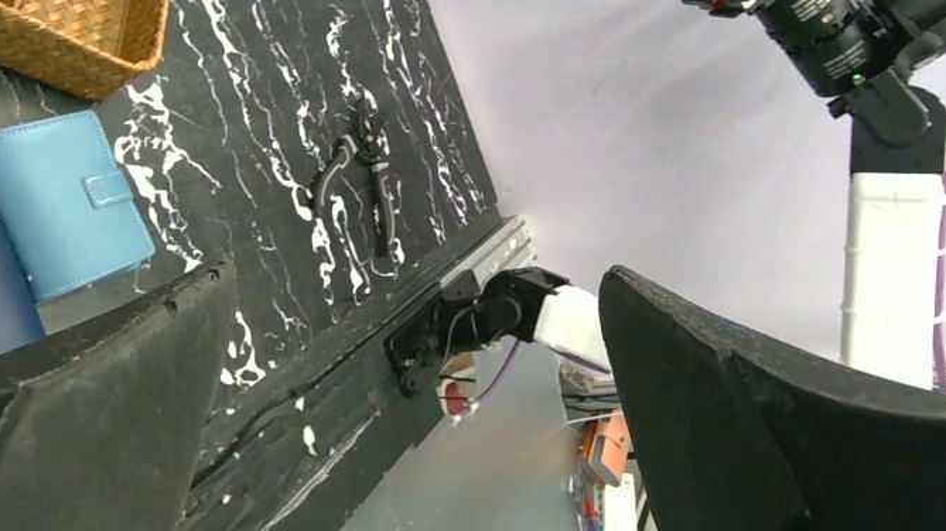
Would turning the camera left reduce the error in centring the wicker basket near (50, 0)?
yes

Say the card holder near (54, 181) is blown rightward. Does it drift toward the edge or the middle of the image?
the middle

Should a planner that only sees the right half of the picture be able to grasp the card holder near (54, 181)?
no

